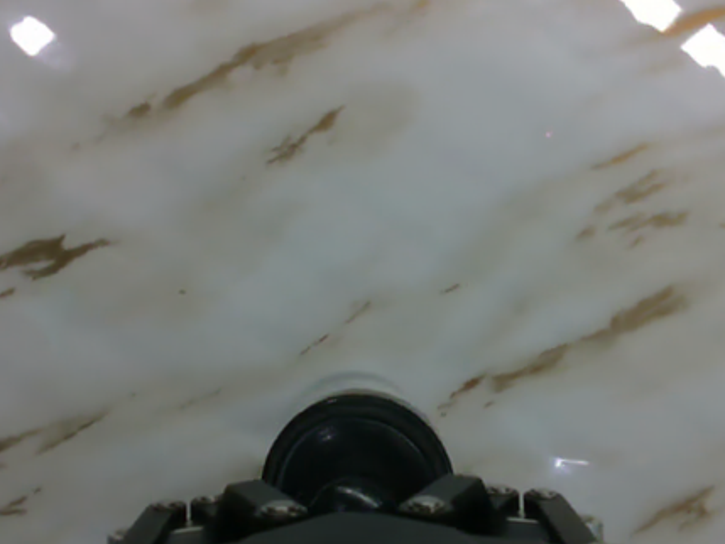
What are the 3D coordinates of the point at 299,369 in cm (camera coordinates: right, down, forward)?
(-3.0, 4.6, 36.2)

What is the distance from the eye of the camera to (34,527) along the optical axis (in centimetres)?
35.1

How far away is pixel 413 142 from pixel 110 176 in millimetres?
145

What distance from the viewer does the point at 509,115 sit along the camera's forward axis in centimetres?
37.4

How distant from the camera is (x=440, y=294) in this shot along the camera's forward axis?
1.204 feet

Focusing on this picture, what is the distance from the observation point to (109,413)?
1.168 feet

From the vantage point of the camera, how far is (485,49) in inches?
14.79

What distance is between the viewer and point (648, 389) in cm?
36.8

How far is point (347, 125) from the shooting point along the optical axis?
37.1 cm

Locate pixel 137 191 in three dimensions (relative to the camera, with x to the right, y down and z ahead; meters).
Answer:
(-0.107, -0.038, 0.364)

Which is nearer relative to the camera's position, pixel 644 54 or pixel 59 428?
pixel 59 428

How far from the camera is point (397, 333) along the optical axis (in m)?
0.365

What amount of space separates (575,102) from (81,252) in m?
0.248

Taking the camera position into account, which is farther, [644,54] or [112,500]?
[644,54]

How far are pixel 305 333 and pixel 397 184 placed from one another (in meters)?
0.085

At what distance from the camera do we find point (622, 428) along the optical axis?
367 mm

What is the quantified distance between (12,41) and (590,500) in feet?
1.150

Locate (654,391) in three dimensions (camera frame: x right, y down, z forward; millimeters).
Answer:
(141, 58, 368)

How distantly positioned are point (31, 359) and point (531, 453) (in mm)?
239

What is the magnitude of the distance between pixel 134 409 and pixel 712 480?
27.7 centimetres
